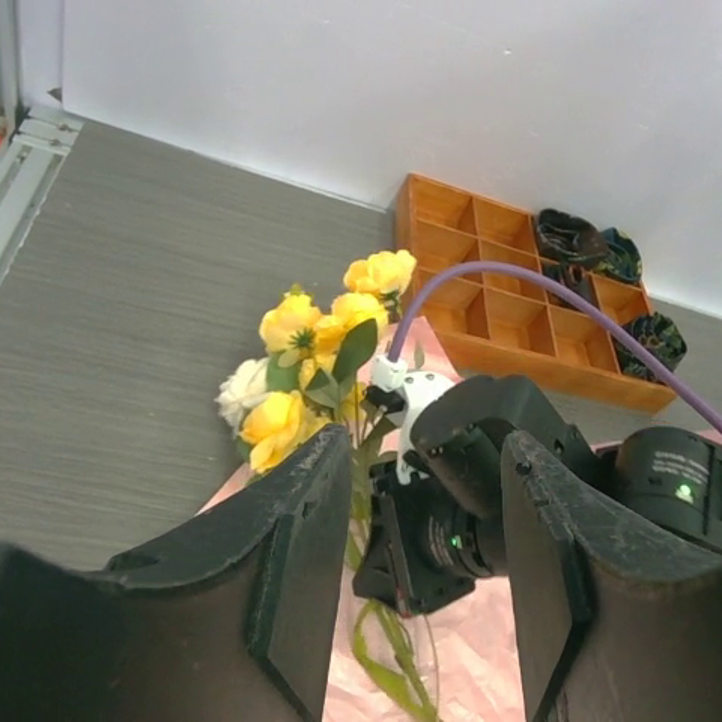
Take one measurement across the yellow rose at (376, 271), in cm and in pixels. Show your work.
True span ≈ 5.4 cm
Edges: (349, 269), (412, 274)
Span in the image = √((412 - 349)² + (274 - 269)²) = 63 px
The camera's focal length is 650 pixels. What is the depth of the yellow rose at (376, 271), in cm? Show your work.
Distance = focal length × true span / span in the image = 650 × 5.4 / 63 = 55.7 cm
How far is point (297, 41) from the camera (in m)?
0.679
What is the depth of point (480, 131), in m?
0.776
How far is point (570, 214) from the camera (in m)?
0.878
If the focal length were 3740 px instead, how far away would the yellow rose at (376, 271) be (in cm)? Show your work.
Distance = focal length × true span / span in the image = 3740 × 5.4 / 63 = 320.6 cm
